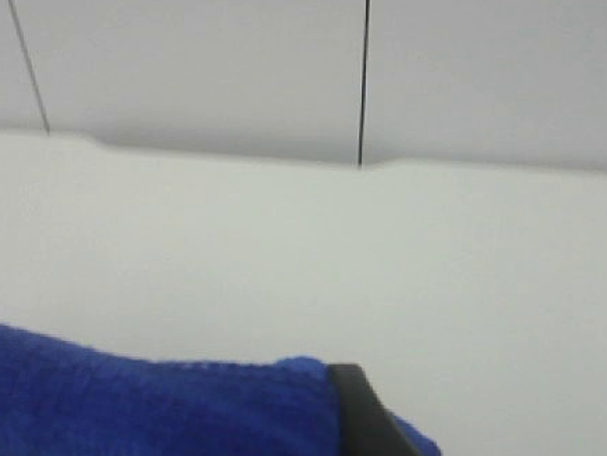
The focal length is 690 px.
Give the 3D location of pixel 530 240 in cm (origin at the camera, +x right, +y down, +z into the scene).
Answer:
(19.3, 1.1, 58.7)

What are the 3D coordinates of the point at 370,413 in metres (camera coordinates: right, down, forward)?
(0.009, 0.026, 0.097)

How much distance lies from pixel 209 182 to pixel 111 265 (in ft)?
0.43

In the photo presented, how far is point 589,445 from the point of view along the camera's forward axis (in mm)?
438

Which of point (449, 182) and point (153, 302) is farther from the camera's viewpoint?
point (449, 182)

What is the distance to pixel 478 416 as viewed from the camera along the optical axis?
455 millimetres

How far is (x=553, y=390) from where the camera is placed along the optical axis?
47.0cm

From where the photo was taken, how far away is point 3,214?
62.1 centimetres

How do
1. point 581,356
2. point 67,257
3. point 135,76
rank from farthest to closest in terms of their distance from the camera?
point 135,76 > point 67,257 > point 581,356

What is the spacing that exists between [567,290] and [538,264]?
3.3 cm

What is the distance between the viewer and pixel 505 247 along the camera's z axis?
58.1cm

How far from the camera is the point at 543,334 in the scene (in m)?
0.51

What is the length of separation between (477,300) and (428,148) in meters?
0.20

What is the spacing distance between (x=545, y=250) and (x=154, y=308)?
12.70 inches

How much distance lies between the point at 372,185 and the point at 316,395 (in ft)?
1.83

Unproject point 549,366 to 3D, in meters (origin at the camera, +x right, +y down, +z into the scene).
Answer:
(0.173, 0.098, 0.486)

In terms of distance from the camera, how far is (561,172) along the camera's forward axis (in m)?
0.67

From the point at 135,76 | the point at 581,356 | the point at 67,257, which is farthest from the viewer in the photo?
the point at 135,76

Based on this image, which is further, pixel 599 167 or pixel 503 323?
pixel 599 167

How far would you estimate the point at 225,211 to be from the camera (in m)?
0.62

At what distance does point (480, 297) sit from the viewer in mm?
537

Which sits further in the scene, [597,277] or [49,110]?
[49,110]

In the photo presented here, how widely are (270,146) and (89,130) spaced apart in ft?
0.63
